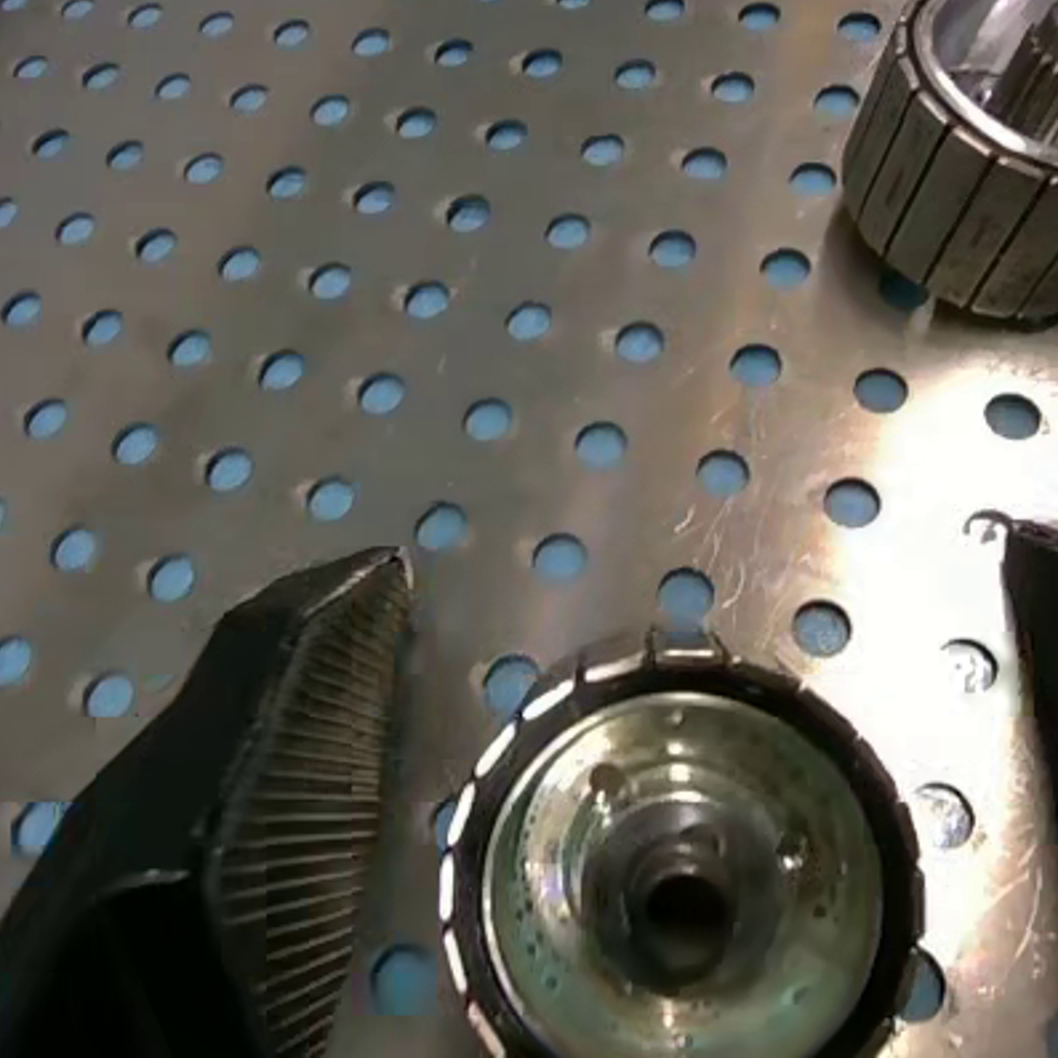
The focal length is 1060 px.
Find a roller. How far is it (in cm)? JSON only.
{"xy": [683, 846], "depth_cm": 8.3}
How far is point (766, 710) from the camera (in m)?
0.089
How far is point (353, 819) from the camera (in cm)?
9.3
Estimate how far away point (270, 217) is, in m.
0.154
